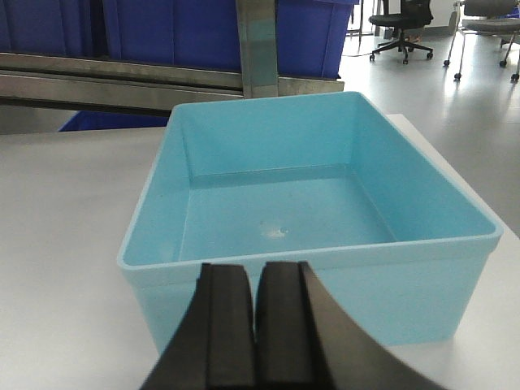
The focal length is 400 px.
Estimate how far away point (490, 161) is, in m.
2.142
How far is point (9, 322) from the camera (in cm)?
33.2
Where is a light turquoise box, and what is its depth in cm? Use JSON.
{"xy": [309, 204], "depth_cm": 47.8}
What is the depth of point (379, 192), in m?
0.444
